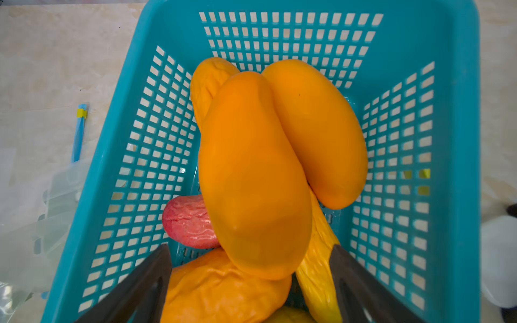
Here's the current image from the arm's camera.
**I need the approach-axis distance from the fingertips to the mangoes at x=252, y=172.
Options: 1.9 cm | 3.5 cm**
3.5 cm

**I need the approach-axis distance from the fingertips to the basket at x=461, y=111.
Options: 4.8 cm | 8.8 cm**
4.8 cm

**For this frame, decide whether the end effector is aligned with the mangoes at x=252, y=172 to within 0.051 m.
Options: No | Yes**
Yes

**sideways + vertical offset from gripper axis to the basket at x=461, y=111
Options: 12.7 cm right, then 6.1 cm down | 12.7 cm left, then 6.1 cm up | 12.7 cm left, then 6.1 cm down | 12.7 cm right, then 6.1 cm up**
12.7 cm right, then 6.1 cm up

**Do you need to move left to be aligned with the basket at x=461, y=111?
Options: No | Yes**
No

